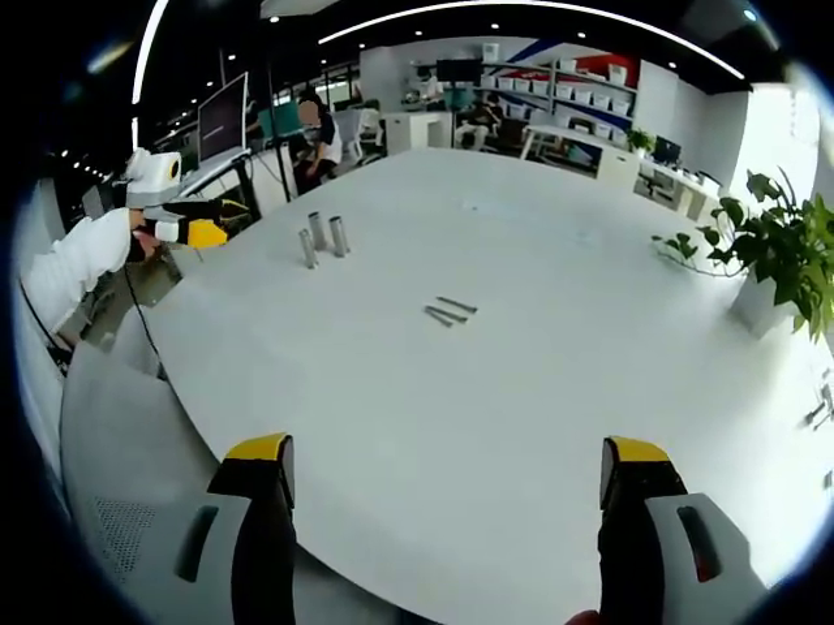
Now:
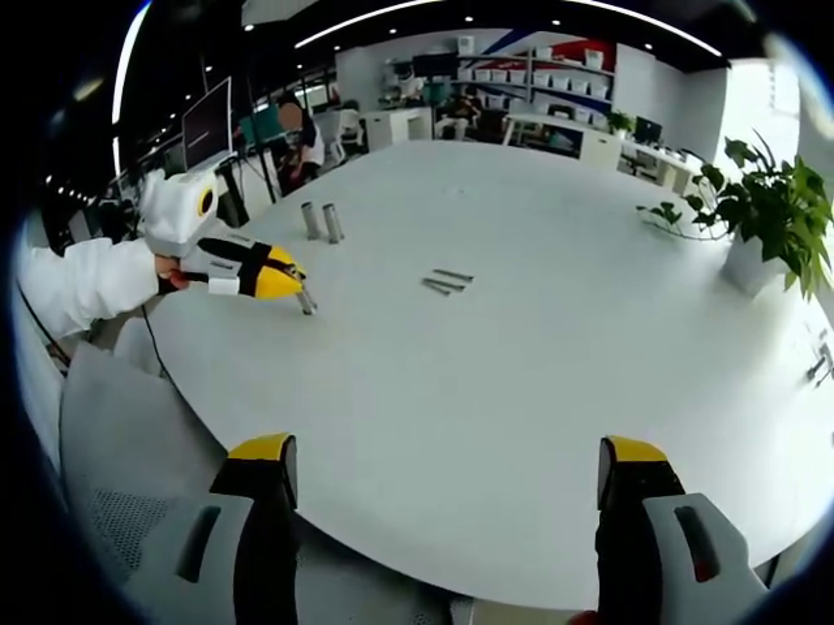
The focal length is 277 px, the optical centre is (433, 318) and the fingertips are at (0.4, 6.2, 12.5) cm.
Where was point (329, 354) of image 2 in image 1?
[327, 375]
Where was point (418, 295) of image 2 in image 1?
[421, 323]
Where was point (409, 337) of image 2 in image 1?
[408, 368]
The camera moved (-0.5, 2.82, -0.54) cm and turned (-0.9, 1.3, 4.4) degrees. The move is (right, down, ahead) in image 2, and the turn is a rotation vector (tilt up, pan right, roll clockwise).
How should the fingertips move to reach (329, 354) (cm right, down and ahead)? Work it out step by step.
Match in image 1: (327, 375)
Lens distortion: too large to triangulate
Depth by eye ~ 26.5 cm
Right of the camera ~ -10.6 cm
Down from the camera ~ 3.7 cm
Offset = (right, down, depth) - fingertips = (-10.6, 3.7, 26.5) - (0.4, 6.2, 12.5) = (-11.0, -2.5, 14.0) cm
Between the fingers? no
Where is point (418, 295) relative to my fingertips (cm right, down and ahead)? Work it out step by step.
Match in image 1: (421, 323)
Lens distortion: small
Without the rotation = (421, 323) rotated by (0.9, -1.3, -4.4) degrees = (415, 320)
Shift in y = 320 - 295 = 25 px
Pixels from centre = 320 - 318 = 2 px
Depth = (focal length * move down - pixels from centre * move ahead) / shift = (277 * 2.82 - 2 * (-0.54)) / 25 = (781.14 - (-1.08)) / 25 = 782.22 / 25 = 31.3 cm
Right of the camera = (x - centre x) * depth / focal length = (418 - 433) * 31.3 / 277 = -1.7 cm
Down from the camera = (y - centre y) * depth / focal length = (295 - 318) * 31.3 / 277 = -2.6 cm
Offset = (right, down, depth) - fingertips = (-1.7, -2.6, 31.3) - (0.4, 6.2, 12.5) = (-2.1, -8.8, 18.8) cm
Between the fingers? no
